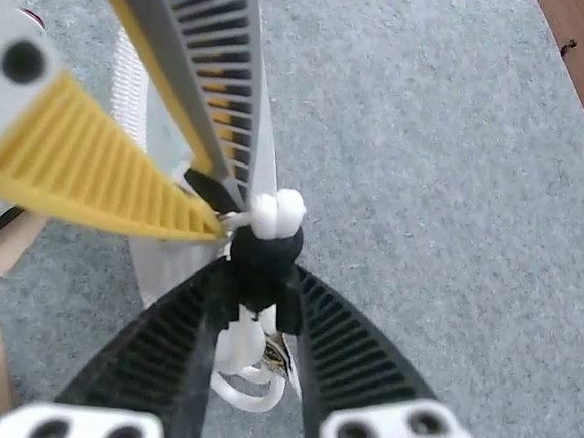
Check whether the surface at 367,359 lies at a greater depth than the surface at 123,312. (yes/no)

no

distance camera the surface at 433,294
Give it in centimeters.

35.6

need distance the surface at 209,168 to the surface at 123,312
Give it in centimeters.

18.3

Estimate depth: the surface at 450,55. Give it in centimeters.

41.9

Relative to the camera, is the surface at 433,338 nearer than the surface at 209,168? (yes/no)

no

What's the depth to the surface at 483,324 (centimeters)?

36.6

